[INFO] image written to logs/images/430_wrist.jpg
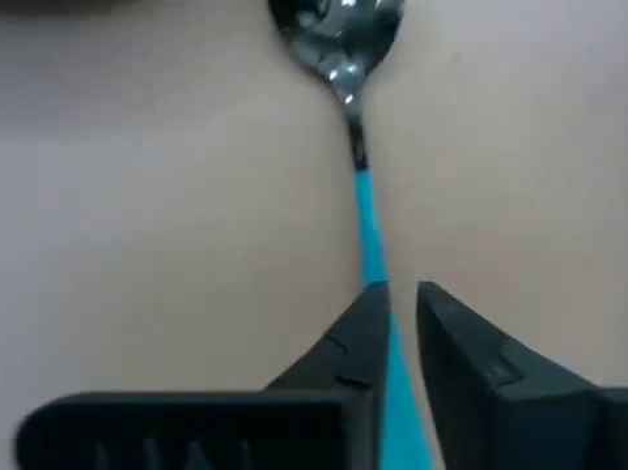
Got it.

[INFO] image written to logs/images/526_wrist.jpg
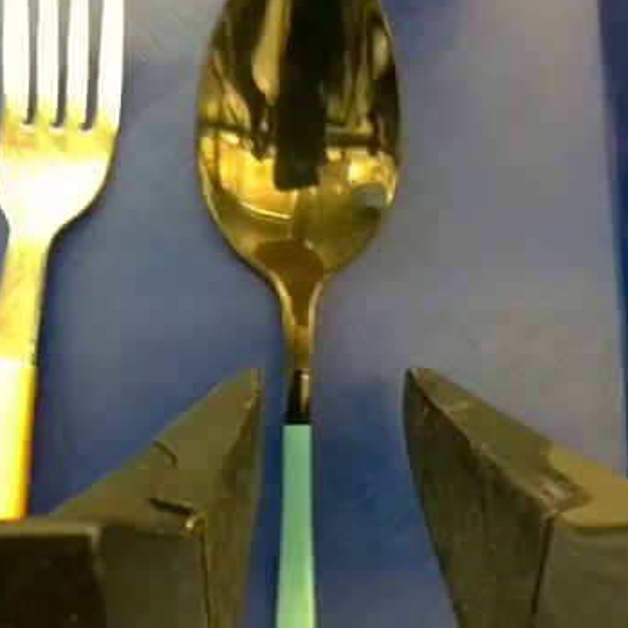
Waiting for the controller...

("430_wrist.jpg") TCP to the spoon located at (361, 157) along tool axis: 4.3 cm.
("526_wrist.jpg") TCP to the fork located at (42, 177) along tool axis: 3.0 cm.
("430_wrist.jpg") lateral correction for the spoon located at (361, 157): Left.
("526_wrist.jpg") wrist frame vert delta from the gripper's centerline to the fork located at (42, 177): 3.6 cm up.
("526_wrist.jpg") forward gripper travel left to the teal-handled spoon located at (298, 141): 3.1 cm.
